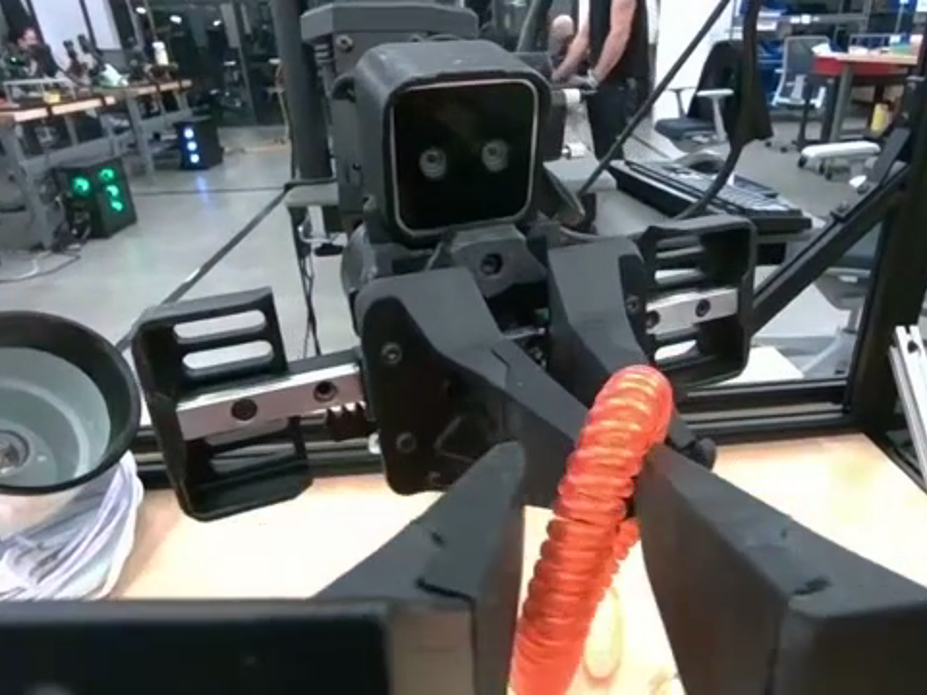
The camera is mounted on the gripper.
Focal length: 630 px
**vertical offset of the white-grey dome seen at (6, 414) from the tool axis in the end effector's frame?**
down 109 mm

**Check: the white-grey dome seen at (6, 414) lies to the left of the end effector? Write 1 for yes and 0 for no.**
1

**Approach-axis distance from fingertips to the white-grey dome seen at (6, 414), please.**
246 mm

